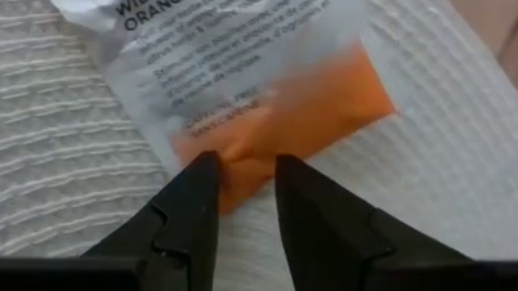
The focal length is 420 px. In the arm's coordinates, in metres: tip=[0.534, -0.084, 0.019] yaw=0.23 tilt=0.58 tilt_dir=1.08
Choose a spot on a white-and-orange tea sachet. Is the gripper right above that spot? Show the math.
White-and-orange tea sachet: at (226, 35)
Going straight down, the gripper lands at: (254, 175)
Gap right in the image: about -0.014 m
Gap up in the image: about 0.033 m
Image right, in the arm's axes = (cos(yaw), sin(yaw)) = (cos(0.23), sin(0.23)) = (0.974, 0.228)
Image up, in the arm's axes = (-sin(yaw), cos(yaw)) = (-0.228, 0.974)
Move = gap right * image right + gap up * image up = -0.014 * (0.974, 0.228) + 0.033 * (-0.228, 0.974) = (-0.021, 0.029) m
Target = tip + move = (0.534, -0.084) + (-0.021, 0.029) = (0.513, -0.055) m
Distance to move = sqrt((-0.021)^2 + 0.029^2) = 0.036 m
Lined up (within 0.02 m)? 0.036 >= 0.02, so no
